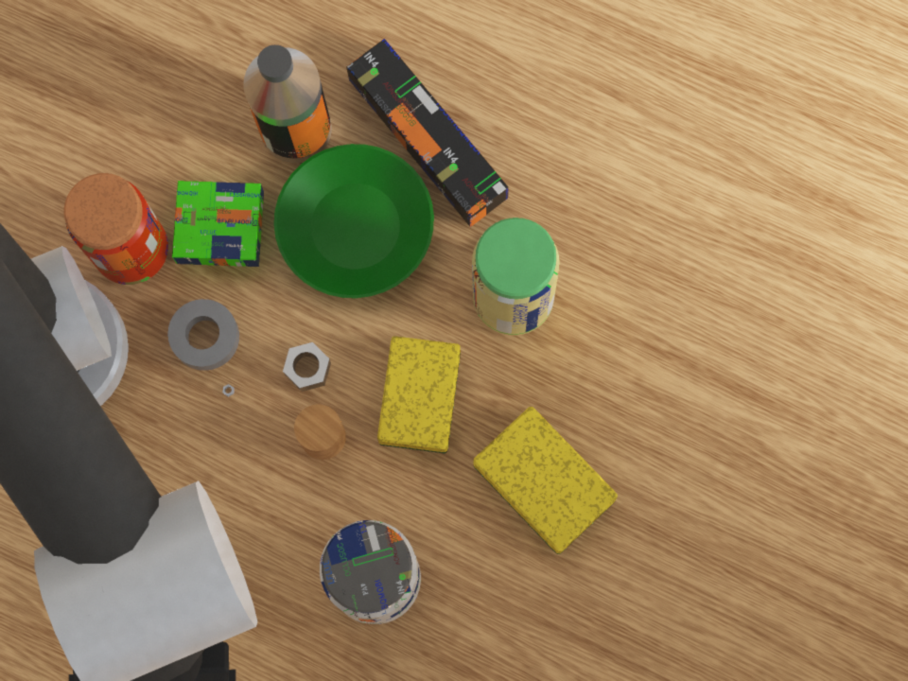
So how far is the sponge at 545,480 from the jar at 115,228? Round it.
around 0.4 meters
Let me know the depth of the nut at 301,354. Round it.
around 1.7 meters
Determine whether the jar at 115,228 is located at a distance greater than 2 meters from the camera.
no
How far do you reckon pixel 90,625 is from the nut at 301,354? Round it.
around 0.5 meters
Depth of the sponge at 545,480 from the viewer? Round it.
around 1.6 meters
